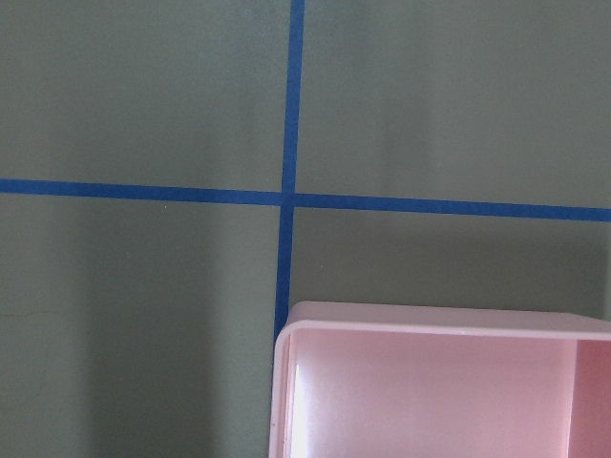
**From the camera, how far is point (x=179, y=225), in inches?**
12.7 inches

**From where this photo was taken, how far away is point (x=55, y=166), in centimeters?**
31.7 centimeters

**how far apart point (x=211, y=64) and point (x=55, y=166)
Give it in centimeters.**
13.4 centimeters

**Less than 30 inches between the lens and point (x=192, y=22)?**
Yep

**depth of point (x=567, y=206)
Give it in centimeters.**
33.7 centimeters

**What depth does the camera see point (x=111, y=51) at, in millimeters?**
316 millimeters

